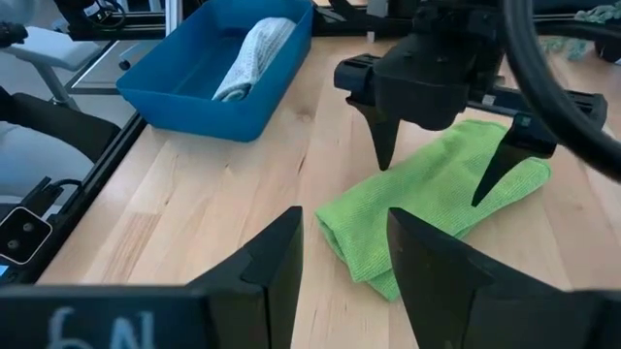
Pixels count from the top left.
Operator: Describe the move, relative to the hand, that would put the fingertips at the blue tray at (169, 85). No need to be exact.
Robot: left 215 mm; up 16 mm; forward 374 mm
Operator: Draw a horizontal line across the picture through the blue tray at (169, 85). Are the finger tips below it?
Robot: yes
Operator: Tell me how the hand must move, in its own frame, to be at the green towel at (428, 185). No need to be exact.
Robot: right 108 mm; down 67 mm; forward 199 mm
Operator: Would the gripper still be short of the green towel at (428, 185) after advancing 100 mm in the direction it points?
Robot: yes
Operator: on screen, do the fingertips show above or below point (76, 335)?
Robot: above
